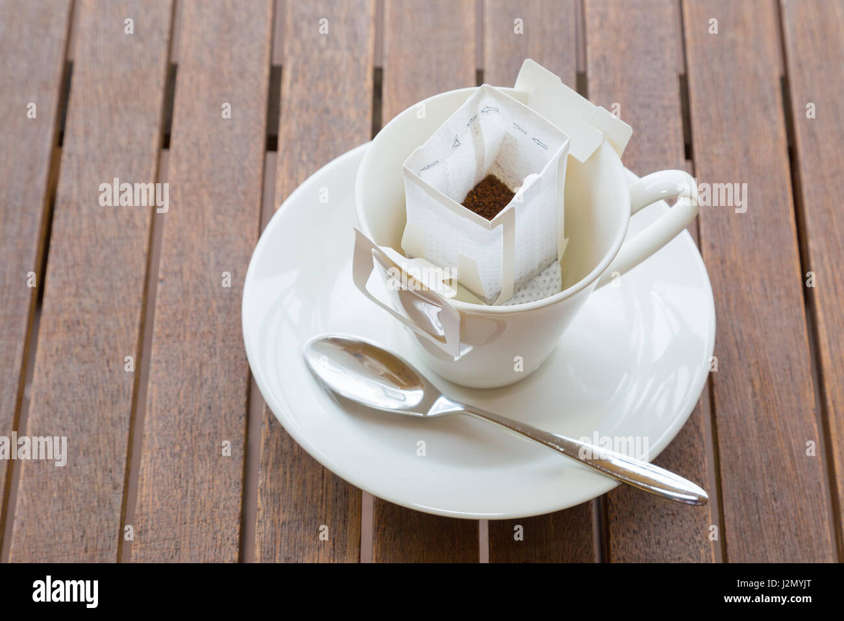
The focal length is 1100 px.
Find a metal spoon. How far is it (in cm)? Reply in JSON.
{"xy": [422, 399], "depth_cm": 34.0}
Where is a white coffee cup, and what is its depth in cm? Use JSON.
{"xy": [582, 260], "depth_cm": 33.8}
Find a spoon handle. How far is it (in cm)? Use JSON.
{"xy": [602, 460], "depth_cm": 32.6}
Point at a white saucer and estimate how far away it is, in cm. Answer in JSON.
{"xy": [469, 455], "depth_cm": 33.4}
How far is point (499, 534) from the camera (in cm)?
35.3
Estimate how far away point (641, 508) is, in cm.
35.4
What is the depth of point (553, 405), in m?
0.343
